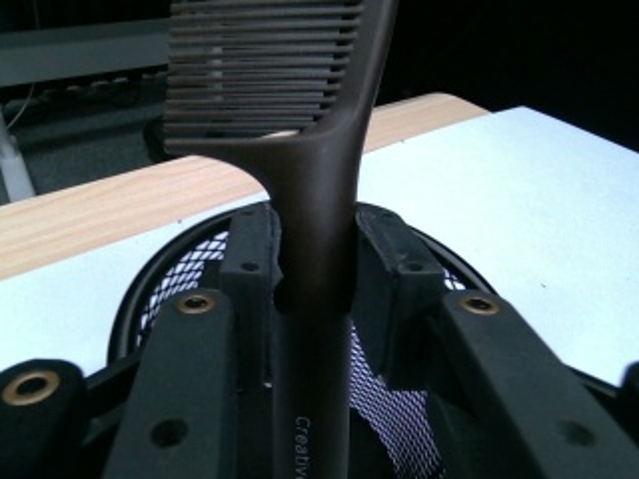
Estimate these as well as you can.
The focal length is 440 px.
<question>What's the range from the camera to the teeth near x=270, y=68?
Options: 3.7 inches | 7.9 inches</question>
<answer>3.7 inches</answer>
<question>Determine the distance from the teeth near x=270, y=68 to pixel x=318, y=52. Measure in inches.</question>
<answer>0.4 inches</answer>
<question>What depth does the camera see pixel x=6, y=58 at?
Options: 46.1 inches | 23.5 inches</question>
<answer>46.1 inches</answer>
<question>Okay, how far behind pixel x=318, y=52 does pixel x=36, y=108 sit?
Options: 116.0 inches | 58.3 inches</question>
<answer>58.3 inches</answer>
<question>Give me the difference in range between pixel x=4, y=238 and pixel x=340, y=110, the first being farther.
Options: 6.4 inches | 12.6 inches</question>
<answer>6.4 inches</answer>
